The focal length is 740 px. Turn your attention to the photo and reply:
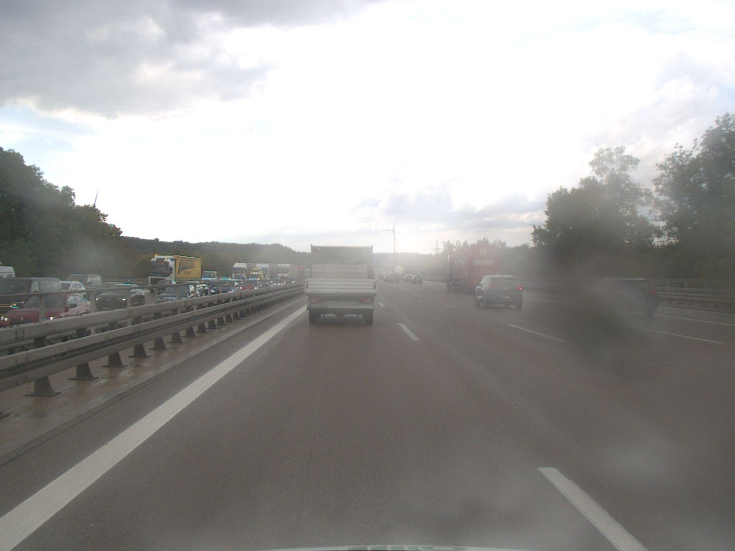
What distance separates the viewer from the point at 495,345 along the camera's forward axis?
16545mm

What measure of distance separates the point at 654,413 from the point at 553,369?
3.89 metres

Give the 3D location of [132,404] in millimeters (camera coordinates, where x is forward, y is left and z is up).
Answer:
(8663, 2740, -1434)

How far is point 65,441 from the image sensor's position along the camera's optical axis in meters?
6.76

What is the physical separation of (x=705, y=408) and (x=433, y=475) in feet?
14.6

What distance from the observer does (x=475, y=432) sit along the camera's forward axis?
740 centimetres

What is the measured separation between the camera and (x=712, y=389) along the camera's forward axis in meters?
10.2

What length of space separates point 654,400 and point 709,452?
2.75m

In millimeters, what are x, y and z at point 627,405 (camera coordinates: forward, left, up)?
(8967, -3142, -1500)

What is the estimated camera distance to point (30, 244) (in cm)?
7949

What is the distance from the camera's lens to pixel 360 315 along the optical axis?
69.8 ft

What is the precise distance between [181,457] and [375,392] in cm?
393

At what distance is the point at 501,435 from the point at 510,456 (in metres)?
0.90

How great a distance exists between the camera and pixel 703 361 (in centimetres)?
1368

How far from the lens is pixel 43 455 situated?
6304 mm

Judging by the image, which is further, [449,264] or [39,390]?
[449,264]

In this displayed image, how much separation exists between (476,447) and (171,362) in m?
6.99

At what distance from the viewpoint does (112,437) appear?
7040mm

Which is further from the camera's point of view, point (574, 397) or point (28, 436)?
point (574, 397)

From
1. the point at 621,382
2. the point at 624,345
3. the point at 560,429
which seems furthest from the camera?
the point at 624,345

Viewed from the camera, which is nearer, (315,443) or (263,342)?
(315,443)

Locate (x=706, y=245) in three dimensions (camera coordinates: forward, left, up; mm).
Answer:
(54796, -25058, 2103)

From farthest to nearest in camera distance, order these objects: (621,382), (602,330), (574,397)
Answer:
(602,330), (621,382), (574,397)
